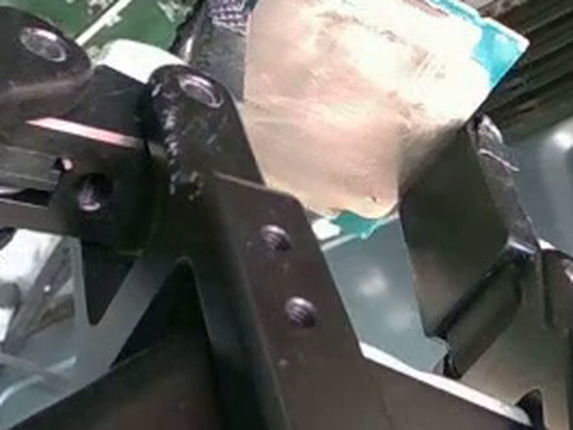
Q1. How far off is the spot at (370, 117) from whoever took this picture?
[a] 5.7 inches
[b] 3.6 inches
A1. a

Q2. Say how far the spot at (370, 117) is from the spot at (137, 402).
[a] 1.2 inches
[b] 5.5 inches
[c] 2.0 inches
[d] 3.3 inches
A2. d

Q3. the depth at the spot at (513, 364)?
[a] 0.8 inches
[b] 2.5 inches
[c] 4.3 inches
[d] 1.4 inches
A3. c

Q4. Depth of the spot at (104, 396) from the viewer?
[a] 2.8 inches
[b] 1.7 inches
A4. a

